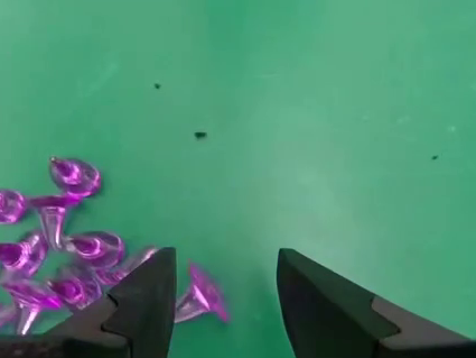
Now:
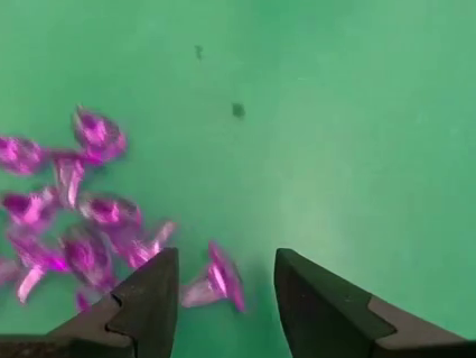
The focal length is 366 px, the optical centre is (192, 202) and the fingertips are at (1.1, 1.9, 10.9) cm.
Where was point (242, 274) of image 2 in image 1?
[224, 288]
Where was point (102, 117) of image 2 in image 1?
[76, 160]
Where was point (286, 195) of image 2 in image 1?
[260, 208]
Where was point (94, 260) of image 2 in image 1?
[85, 293]
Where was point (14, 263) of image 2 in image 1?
[11, 306]
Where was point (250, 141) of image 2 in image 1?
[219, 161]
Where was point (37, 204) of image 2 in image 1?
[26, 249]
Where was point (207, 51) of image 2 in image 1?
[167, 83]
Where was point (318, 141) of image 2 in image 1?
[285, 151]
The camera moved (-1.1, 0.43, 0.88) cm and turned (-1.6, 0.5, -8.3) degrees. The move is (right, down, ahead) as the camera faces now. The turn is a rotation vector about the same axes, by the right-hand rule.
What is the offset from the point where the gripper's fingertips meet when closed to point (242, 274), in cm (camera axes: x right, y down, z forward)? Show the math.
Match in image 1: (224, 288)
Lens distortion: small
Corrected for the turn = (224, 288) rotated by (1.6, -0.5, 8.3) degrees = (209, 281)
Parallax in x = 209 - 242 = -33 px
Pixels from centre = 209 - 192 = 17 px
Depth = (focal length × move right - pixels from centre × move ahead) / parallax = (366 × (-1.1) - 17 × 0.88) / (-33) = (-402.6 - 14.96) / (-33) = -417.56 / (-33) = 12.7 cm
Right of the camera = (x - centre x) × depth / focal length = (242 - 192) × 12.7 / 366 = 1.7 cm
Down from the camera = (y - centre y) × depth / focal length = (274 - 202) × 12.7 / 366 = 2.5 cm
From the fingertips = (right, down, depth) - fingertips = (1.7, 2.5, 12.7) - (1.1, 1.9, 10.9) = (0.6, 0.6, 1.8) cm
Between the fingers? maybe
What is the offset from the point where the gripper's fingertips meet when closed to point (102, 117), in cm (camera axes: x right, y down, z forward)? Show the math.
Match in image 1: (76, 160)
Lens distortion: small
Corrected for the turn = (76, 160) rotated by (1.6, -0.5, 8.3) degrees = (80, 133)
Parallax in x = 80 - 102 = -22 px
Pixels from centre = 80 - 192 = -112 px
Depth = (focal length × move right - pixels from centre × move ahead) / parallax = (366 × (-1.1) - (-112) × 0.88) / (-22) = (-402.6 - (-98.56)) / (-22) = -304.04 / (-22) = 13.8 cm
Right of the camera = (x - centre x) × depth / focal length = (102 - 192) × 13.8 / 366 = -3.4 cm
Down from the camera = (y - centre y) × depth / focal length = (117 - 202) × 13.8 / 366 = -3.2 cm
From the fingertips = (right, down, depth) - fingertips = (-3.4, -3.2, 13.8) - (1.1, 1.9, 10.9) = (-4.5, -5.1, 2.9) cm
Between the fingers? no
